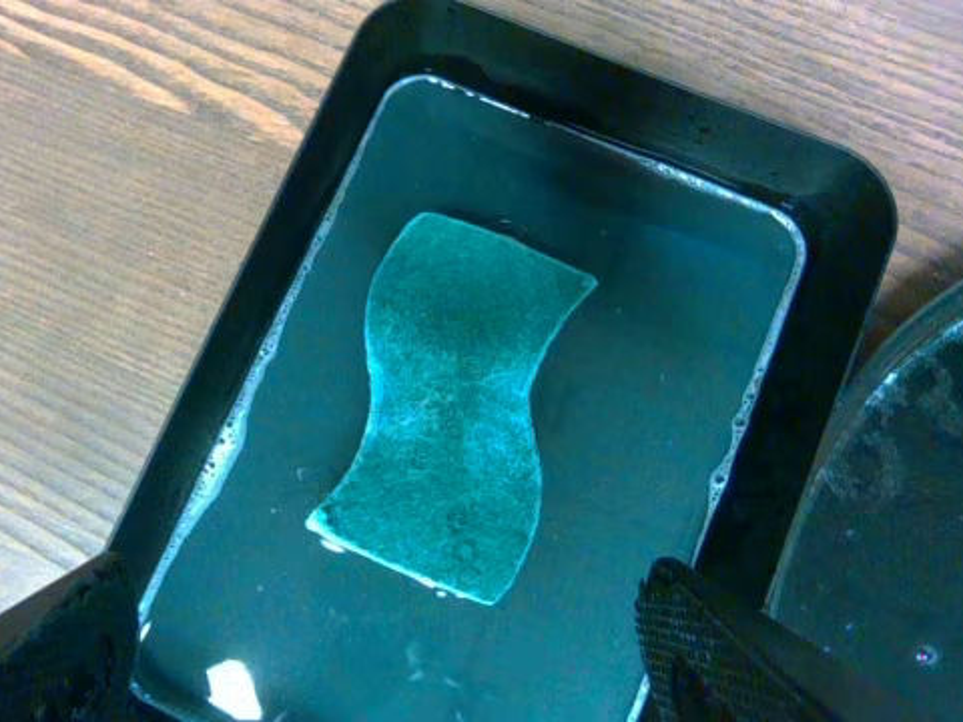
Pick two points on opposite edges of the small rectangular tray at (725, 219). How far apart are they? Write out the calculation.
Physical size ≈ 19.2 cm
Opposite edges: (218, 320), (783, 538)
Size in pixels = sqrt((783 - 218)^2 + (538 - 320)^2) = 606 px
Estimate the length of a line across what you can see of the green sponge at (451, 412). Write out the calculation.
Physical size ≈ 11.2 cm
Opposite edges: (408, 574), (499, 235)
Size in pixels = sqrt((499 - 408)^2 + (574 - 235)^2) = 351 px
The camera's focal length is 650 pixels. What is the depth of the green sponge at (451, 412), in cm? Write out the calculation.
Distance = focal length * physical size / size in pixels = 650 * 11.2 / 351 = 20.7 cm
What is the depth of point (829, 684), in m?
0.060
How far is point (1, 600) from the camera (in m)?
0.234
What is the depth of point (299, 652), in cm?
22.3
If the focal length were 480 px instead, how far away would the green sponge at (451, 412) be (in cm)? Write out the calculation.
Distance = focal length * physical size / size in pixels = 480 * 11.2 / 351 = 15.3 cm
